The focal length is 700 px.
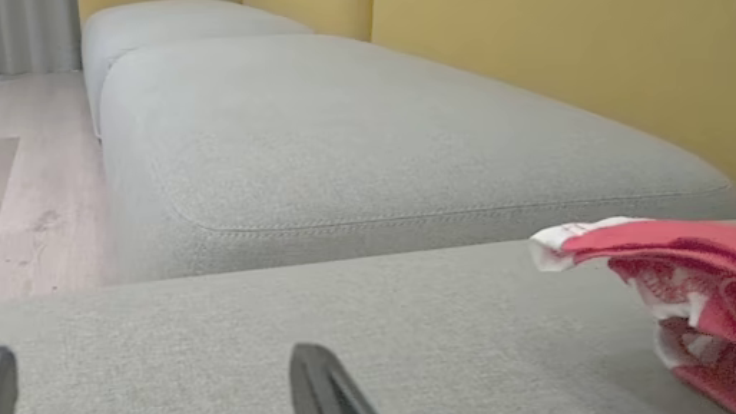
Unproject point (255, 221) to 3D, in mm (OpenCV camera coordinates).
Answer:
(-93, 11, 604)

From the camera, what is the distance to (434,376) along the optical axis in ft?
0.98

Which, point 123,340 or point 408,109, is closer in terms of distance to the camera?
point 123,340

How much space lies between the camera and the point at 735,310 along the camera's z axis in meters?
0.27

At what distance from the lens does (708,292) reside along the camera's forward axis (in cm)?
28.0

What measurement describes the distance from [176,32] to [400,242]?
1.25 m

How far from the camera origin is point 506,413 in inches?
10.98

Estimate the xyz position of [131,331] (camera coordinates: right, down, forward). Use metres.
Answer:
(-0.111, 0.058, 0.320)

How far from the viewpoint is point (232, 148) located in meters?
0.73

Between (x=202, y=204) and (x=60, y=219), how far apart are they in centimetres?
99.1

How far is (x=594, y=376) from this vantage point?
0.31 m

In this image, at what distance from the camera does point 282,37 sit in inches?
59.42

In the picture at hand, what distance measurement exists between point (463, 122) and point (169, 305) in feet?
1.68

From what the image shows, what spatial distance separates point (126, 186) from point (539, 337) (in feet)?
2.01

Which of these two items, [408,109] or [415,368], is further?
[408,109]

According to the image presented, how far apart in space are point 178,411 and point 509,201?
47.0cm

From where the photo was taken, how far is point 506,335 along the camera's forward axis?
0.34 metres

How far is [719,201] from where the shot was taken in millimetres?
779

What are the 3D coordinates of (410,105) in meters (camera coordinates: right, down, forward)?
(0.042, -0.113, 0.872)

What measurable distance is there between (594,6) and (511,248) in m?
0.67
